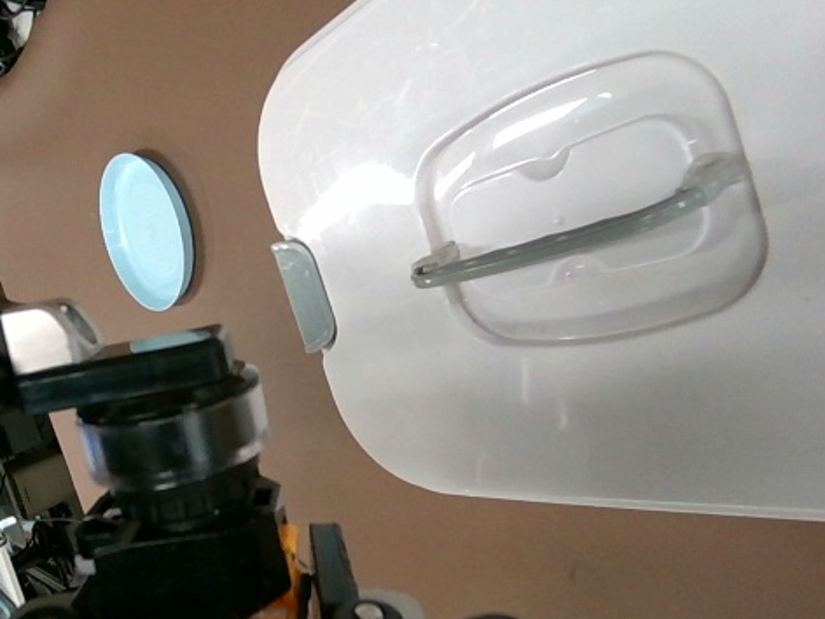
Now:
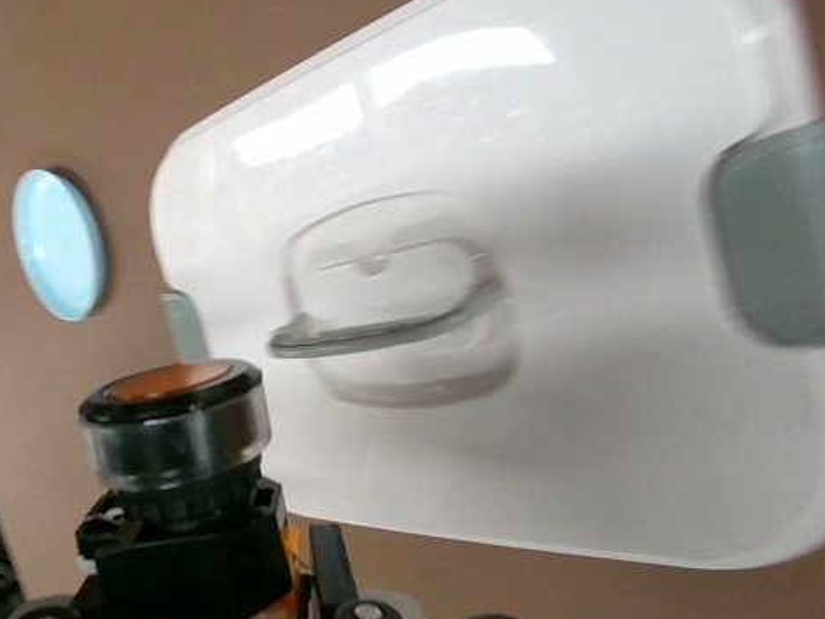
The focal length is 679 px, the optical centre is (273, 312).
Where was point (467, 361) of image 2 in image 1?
[682, 273]
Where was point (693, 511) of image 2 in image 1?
out of view
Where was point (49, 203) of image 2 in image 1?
[135, 189]
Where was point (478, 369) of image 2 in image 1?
[698, 283]
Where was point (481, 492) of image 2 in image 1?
[701, 446]
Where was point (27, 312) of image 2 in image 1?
[113, 307]
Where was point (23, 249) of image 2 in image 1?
[110, 240]
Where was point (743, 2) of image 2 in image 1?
out of view
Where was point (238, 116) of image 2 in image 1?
[364, 12]
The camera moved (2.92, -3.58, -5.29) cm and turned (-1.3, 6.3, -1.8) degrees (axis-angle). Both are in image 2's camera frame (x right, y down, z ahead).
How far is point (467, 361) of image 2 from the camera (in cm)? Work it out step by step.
Same point in image 1: (682, 273)
Lens distortion: small
Corrected for the turn = (682, 273) rotated by (1.3, -6.3, 1.8) degrees = (588, 271)
Parallax in x = 588 - 467 = 121 px
Pixels from centre = 588 - 273 = 315 px
Depth = (focal length · move right - pixels from centre · move ahead) / parallax = (679 · 2.92 - 315 · (-5.29)) / 121 = (1982.68 - (-1666.35)) / 121 = 3649.03 / 121 = 30.2 cm
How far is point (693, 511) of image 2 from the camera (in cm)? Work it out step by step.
Same point in image 1: out of view, so can't triangulate
Depth by eye ≈ 24.5 cm
